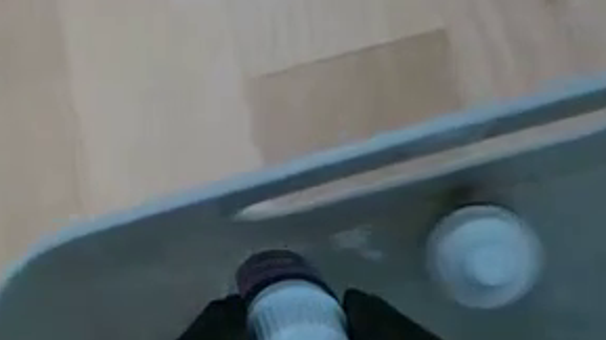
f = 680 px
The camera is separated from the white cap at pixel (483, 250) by 125 millimeters.
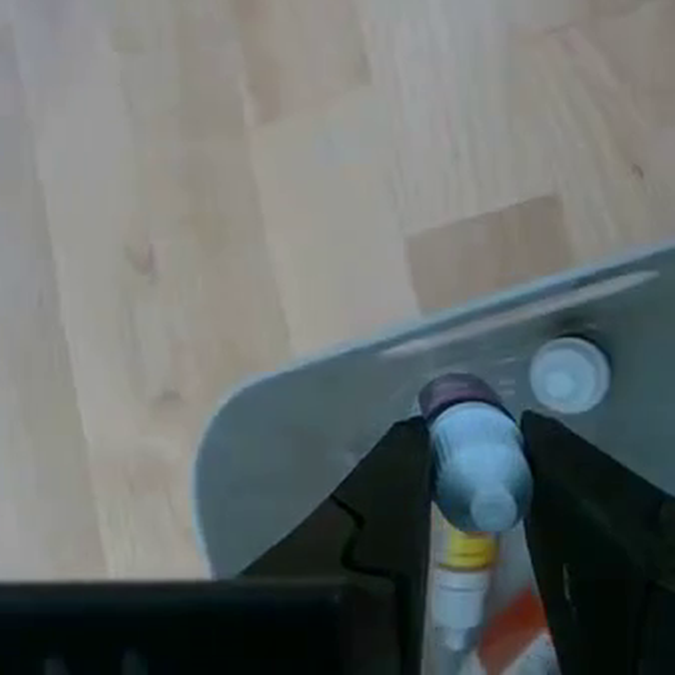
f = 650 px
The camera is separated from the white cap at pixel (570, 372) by 145 millimeters.
